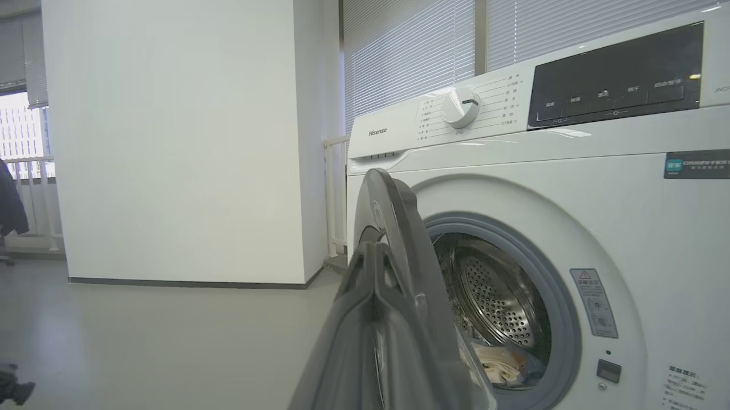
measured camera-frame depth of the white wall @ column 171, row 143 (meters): 1.5
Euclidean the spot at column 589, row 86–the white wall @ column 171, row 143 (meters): 1.8
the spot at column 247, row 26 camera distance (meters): 1.4
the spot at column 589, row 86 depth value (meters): 0.3
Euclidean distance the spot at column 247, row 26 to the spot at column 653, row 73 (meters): 1.6
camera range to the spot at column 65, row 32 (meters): 1.4
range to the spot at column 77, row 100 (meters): 1.5
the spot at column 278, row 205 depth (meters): 1.5
